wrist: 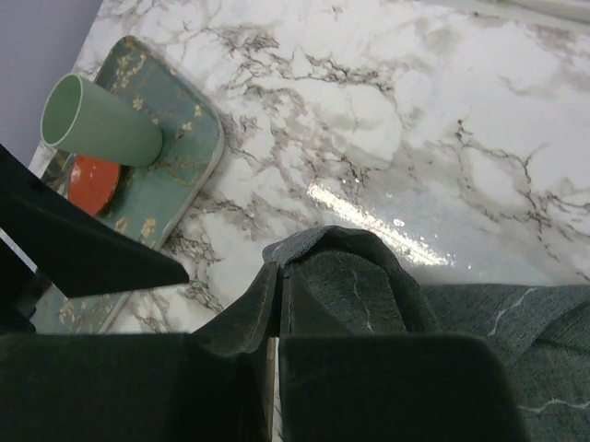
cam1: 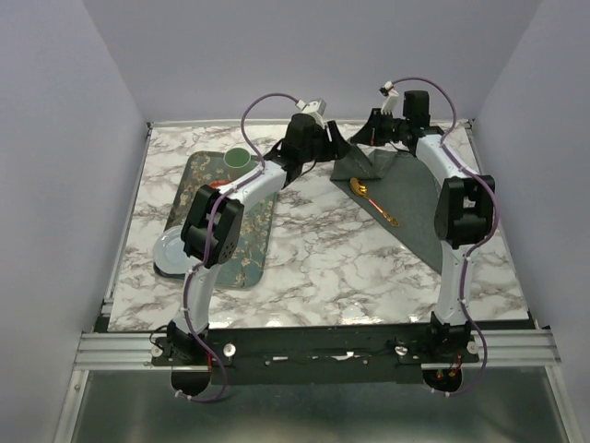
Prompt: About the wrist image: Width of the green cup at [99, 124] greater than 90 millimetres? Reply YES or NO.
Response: NO

